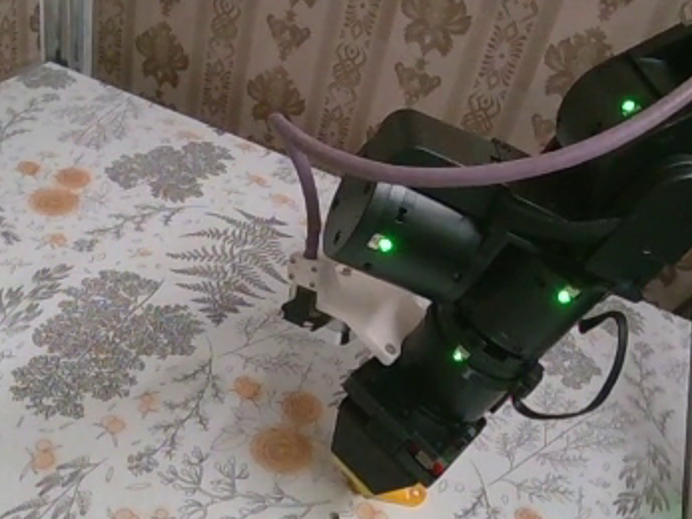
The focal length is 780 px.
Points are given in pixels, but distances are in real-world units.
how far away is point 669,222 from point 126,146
That's roughly 55.8 cm.
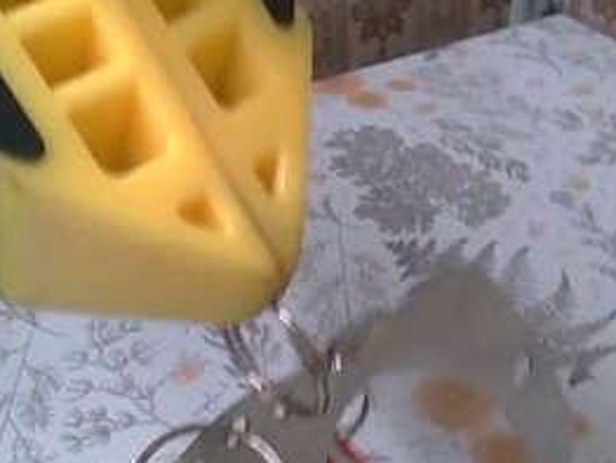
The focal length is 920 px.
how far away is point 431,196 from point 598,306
That's roughly 14.4 cm.
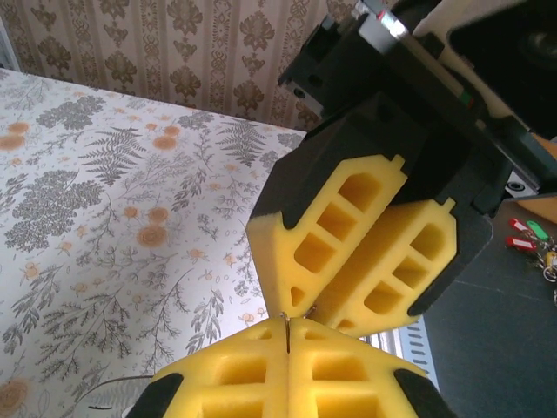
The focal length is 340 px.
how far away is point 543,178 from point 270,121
That's roughly 70.9 cm.
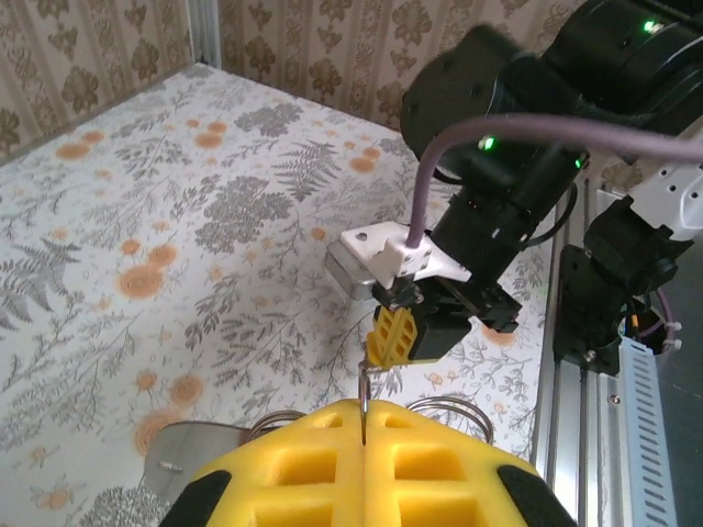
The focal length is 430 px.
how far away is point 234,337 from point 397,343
That's roughly 19.3 cm.
